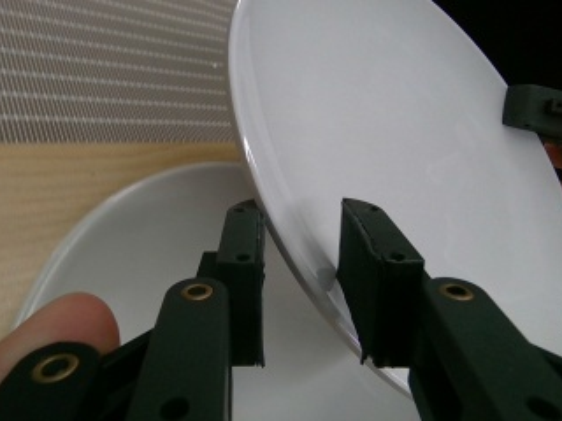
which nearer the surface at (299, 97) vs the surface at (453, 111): surface at (299, 97)
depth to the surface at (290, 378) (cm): 17.6
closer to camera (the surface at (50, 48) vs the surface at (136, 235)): surface at (136, 235)
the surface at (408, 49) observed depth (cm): 21.7
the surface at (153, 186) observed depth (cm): 16.5
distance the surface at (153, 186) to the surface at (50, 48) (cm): 9.1
